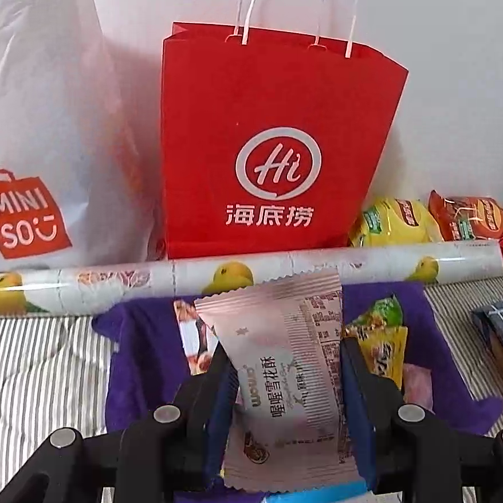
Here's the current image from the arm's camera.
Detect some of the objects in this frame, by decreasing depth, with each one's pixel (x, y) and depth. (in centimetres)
- yellow snack bag: [388, 221], 48.5 cm
- green candy packet: [387, 311], 36.3 cm
- yellow snack bag: [382, 349], 31.6 cm

